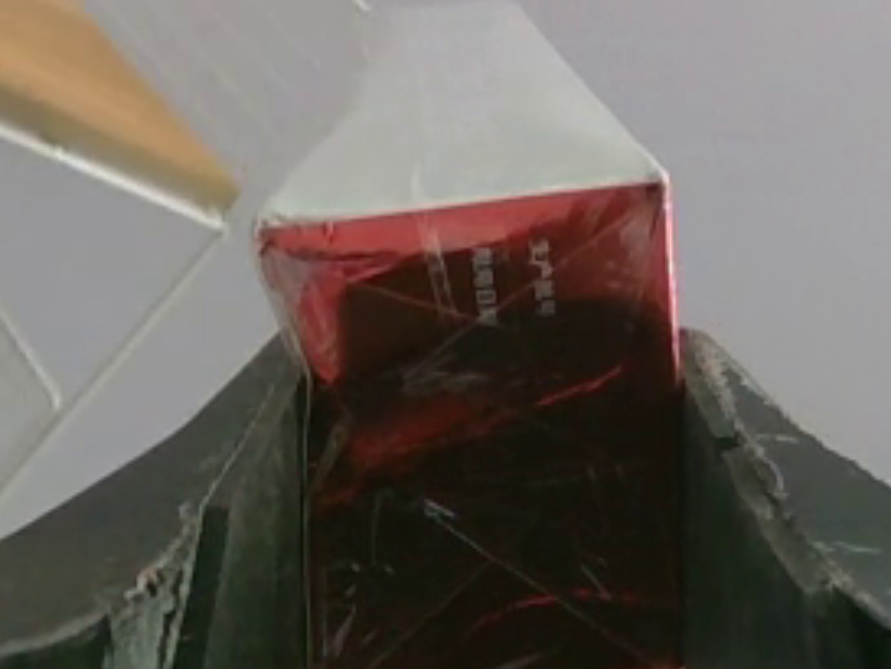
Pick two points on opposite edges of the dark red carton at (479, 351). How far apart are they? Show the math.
True size ≈ 3.6 cm
Endpoints: (308, 371), (675, 329)
Apparent size = √((675 - 308)² + (371 - 329)²) = 369 px
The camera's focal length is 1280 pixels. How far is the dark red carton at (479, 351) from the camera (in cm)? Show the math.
Distance = focal length × true size / apparent size = 1280 × 3.6 / 369 = 12.5 cm
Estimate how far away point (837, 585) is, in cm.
7.6
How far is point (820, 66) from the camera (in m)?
0.64
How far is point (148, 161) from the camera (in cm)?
36.1
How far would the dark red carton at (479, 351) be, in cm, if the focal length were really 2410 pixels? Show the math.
Distance = focal length × true size / apparent size = 2410 × 3.6 / 369 = 23.5 cm
